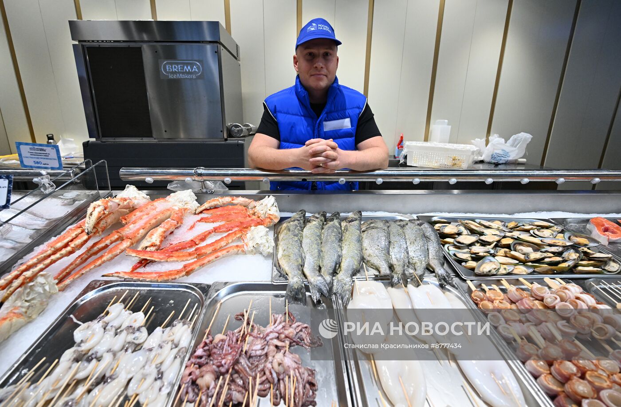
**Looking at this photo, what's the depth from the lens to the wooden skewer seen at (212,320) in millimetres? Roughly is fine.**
983 mm.

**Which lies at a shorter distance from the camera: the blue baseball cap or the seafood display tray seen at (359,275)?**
The seafood display tray.

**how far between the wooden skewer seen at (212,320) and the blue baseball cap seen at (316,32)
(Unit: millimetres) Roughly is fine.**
1214 mm.

